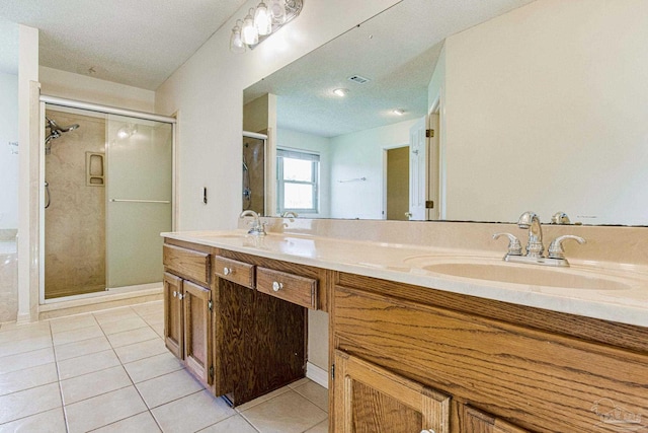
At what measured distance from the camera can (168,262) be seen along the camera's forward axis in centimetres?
189

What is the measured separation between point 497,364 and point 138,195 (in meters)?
3.63

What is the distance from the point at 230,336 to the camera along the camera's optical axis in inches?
58.3

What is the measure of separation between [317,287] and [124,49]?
10.2 ft

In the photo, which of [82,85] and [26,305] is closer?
[26,305]

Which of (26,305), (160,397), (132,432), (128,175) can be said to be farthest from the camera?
(128,175)

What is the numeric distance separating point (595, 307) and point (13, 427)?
201cm

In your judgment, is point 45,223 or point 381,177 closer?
point 381,177

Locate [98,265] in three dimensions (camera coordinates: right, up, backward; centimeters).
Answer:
(-229, -49, -335)

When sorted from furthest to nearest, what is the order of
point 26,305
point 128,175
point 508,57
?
1. point 128,175
2. point 26,305
3. point 508,57

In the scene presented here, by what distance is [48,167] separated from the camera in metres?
3.05

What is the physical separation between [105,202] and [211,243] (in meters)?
2.54

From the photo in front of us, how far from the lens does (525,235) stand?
1.01 meters

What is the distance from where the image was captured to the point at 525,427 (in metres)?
0.54

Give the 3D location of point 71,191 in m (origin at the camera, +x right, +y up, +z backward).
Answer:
(-2.47, 0.25, -3.22)

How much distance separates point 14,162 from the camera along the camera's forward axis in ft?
10.8

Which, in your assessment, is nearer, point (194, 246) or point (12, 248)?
point (194, 246)

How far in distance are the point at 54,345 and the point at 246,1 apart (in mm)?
2630

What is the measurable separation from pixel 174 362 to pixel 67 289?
2007 millimetres

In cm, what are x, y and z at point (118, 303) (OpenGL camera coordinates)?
(-195, -83, -313)

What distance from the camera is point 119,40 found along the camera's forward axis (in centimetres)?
275

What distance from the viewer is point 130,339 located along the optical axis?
232 cm

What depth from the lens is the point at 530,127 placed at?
1.01 m
